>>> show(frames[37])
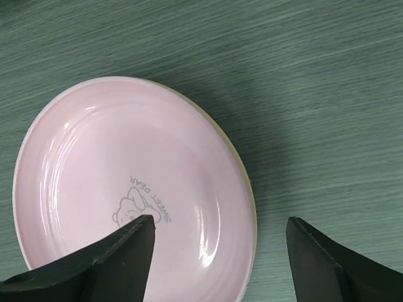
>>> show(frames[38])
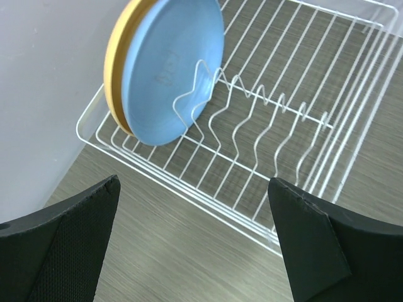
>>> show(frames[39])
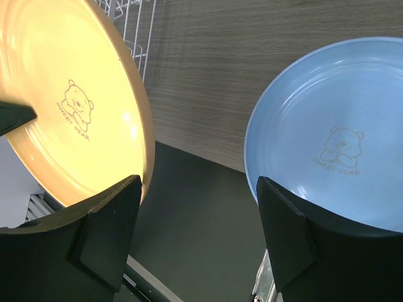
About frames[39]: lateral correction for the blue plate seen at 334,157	right
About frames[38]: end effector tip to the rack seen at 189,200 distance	234 mm
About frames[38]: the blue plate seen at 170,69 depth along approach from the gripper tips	203 mm
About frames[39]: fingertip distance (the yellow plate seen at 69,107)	139 mm
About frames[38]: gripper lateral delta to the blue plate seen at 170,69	36 mm left
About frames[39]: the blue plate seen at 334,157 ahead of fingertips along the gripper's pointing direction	69 mm
